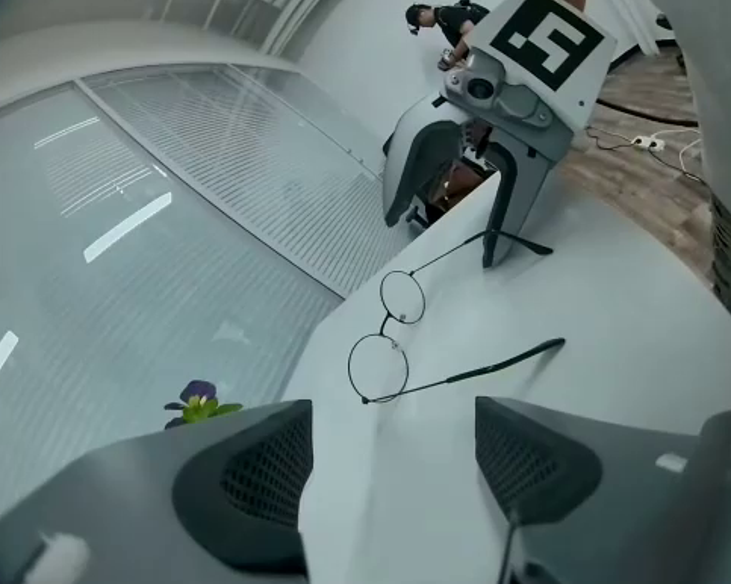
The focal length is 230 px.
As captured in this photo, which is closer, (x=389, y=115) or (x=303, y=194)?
(x=303, y=194)

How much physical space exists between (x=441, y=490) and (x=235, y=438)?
0.109m

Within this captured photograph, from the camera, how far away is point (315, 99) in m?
1.690

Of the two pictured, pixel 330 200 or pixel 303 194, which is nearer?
pixel 303 194

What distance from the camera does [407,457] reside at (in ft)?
0.422

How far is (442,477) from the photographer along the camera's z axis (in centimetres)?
10.0

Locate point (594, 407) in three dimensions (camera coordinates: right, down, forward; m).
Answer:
(0.091, 0.049, 0.060)

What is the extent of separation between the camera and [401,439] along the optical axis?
143 millimetres

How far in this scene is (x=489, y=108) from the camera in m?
0.118

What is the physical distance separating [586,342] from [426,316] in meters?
0.144

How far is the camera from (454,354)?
15.2 centimetres

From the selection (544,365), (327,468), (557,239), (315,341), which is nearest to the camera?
(544,365)

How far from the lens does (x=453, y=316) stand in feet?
0.587

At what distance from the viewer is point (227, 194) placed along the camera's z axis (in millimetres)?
684

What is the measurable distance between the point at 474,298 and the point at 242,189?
0.850m

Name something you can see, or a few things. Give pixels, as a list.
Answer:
- glasses [380, 356]

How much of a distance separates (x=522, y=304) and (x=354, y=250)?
33.03 inches

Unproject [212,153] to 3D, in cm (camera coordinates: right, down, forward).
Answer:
(-59.2, -51.3, 72.2)
